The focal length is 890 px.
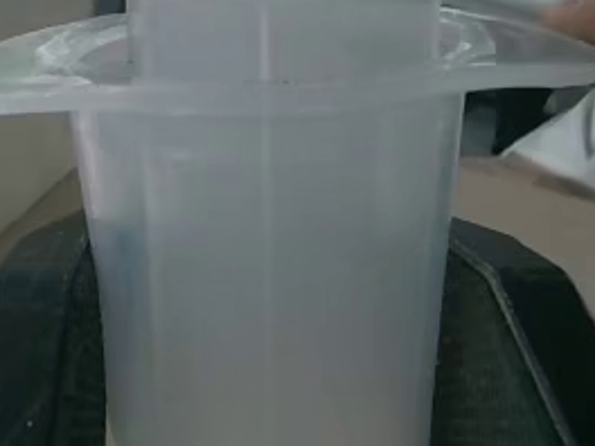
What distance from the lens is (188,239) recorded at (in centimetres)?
7.7

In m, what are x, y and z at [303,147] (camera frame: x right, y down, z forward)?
(0.000, -0.006, 0.074)

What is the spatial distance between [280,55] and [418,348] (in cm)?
3.2

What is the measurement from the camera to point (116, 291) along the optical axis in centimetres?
8.3

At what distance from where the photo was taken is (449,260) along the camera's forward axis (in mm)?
89

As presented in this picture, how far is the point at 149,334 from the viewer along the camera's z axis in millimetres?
82

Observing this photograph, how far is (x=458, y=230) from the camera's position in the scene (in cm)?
9.2

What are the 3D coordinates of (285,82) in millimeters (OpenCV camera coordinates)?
(-1, -12, 73)

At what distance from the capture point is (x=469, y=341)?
0.273 feet

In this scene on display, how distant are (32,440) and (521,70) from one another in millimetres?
58

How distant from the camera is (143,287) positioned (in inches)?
3.18

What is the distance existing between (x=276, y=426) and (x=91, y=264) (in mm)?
23

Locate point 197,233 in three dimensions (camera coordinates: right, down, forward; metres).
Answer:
(-0.009, 0.001, 0.077)

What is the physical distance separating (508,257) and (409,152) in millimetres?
15

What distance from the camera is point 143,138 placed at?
76mm

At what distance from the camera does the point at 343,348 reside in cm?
8.2

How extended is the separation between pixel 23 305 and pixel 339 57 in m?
0.03
